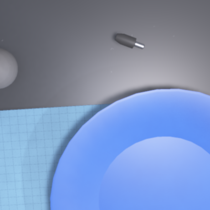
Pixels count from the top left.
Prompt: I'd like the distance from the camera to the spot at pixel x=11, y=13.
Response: 33.4 cm

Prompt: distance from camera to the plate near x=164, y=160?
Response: 36.1 cm

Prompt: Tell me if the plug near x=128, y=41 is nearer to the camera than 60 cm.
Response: yes

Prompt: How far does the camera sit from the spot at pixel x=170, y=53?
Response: 35.4 cm

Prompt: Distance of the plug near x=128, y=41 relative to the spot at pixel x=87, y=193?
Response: 17.2 cm

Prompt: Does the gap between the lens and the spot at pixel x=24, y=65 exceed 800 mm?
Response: no

